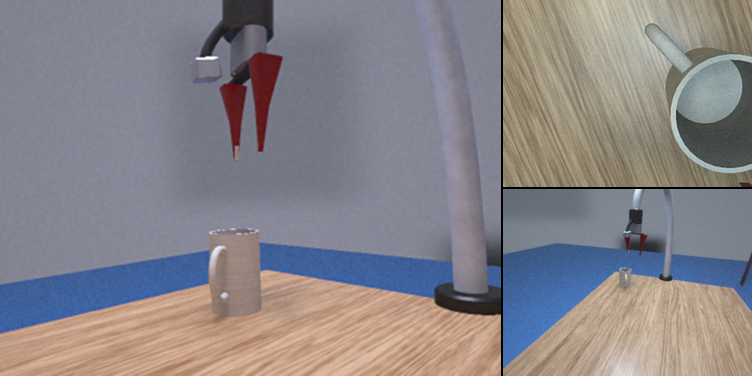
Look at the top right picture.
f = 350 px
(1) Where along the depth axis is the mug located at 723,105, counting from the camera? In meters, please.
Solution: 0.294 m
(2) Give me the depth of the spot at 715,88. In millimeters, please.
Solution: 292 mm
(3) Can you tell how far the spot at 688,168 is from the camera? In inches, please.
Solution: 12.2 in
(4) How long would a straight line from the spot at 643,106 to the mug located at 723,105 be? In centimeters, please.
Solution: 6.9 cm
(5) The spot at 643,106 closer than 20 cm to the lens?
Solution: no
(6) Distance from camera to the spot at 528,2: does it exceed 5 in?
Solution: yes
